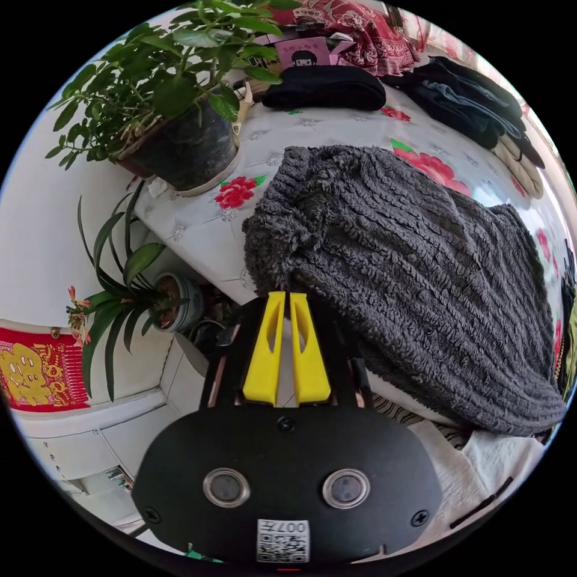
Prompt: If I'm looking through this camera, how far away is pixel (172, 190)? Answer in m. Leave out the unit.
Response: 0.266

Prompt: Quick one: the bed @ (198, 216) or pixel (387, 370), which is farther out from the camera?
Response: bed @ (198, 216)

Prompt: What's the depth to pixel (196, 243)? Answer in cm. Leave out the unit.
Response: 22.9

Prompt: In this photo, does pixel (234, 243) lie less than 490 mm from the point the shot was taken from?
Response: yes

